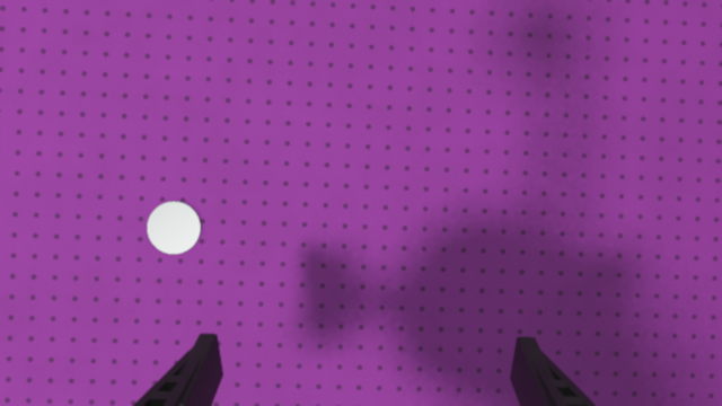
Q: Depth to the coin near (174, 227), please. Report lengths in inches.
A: 8.8
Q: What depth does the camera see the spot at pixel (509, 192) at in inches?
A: 9.1
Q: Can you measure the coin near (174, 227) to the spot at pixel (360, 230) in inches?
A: 3.6
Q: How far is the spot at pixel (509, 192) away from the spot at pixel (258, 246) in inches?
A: 5.1
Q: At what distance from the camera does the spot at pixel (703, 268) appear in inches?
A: 9.3
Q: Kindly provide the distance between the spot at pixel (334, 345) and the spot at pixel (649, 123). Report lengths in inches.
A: 7.7
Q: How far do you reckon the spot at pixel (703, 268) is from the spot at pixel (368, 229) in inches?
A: 6.8
